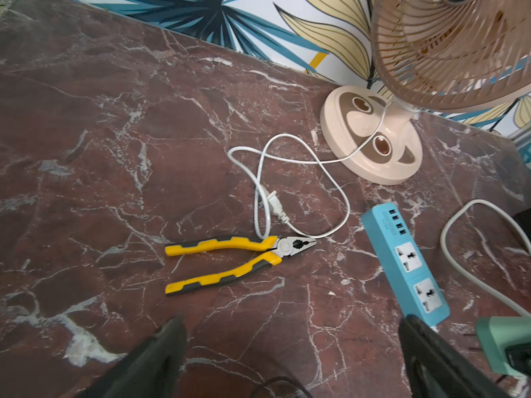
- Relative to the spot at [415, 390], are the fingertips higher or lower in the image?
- The fingertips are higher in the image.
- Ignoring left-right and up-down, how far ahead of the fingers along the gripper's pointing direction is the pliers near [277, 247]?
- 0.156 metres.
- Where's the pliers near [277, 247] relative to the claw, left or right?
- That's left.
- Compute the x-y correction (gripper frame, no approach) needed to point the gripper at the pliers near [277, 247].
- It's 0.017 metres to the left and 0.086 metres down.
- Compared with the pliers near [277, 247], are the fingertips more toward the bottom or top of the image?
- The fingertips are nearer the bottom of the image than the pliers near [277, 247].
